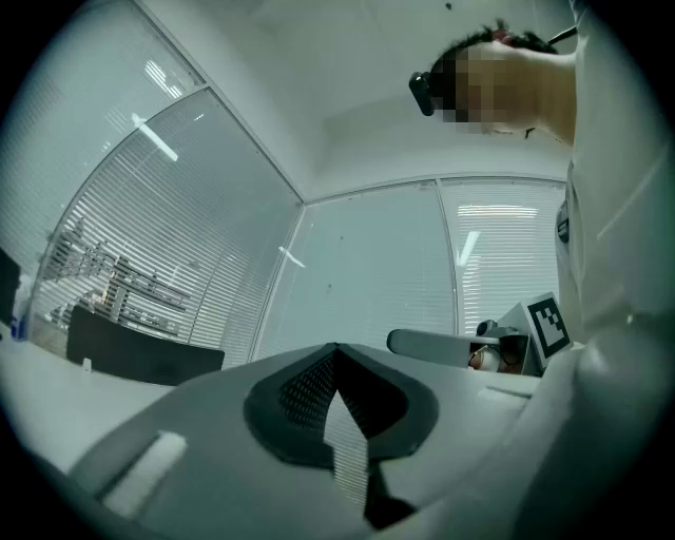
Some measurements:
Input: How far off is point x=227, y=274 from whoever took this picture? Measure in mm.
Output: 822 mm
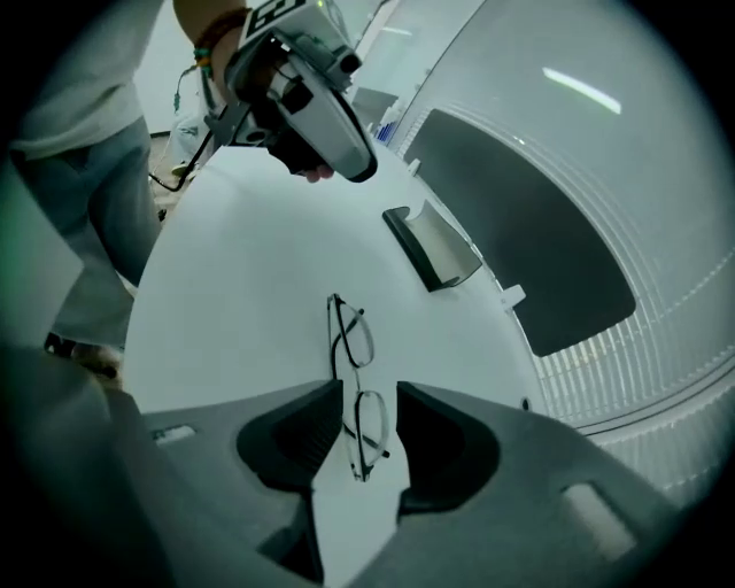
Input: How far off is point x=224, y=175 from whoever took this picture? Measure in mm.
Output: 199 mm
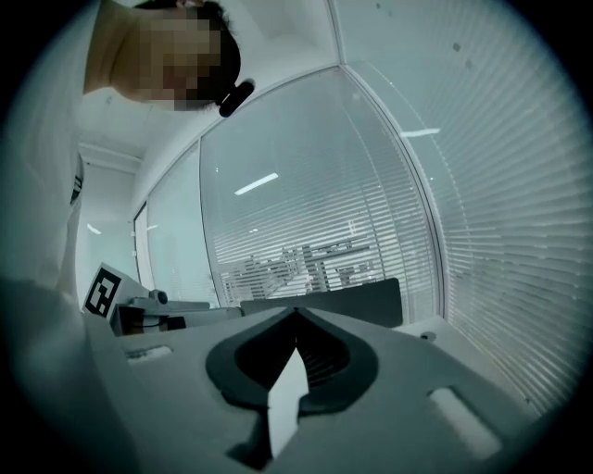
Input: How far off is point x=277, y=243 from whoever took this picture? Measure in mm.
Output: 683 mm
